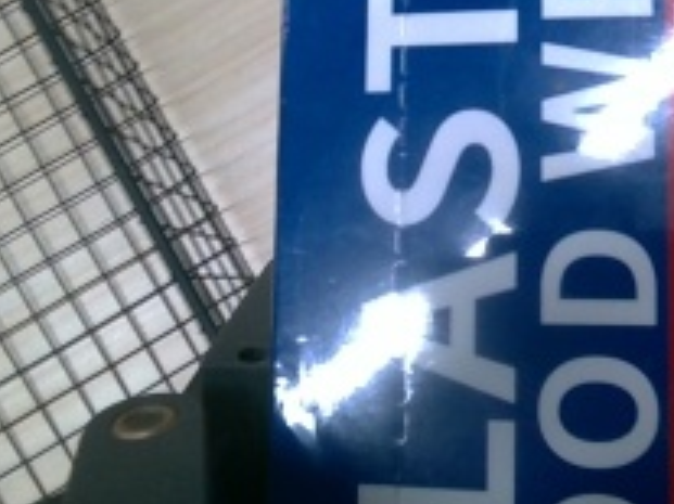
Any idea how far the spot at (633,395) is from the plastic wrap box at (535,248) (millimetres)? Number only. 17
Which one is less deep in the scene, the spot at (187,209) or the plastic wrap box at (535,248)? plastic wrap box at (535,248)
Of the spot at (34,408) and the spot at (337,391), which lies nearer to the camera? spot at (337,391)
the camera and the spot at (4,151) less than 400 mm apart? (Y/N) Y
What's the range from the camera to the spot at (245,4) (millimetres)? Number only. 237
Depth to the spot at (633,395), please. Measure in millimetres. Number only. 63
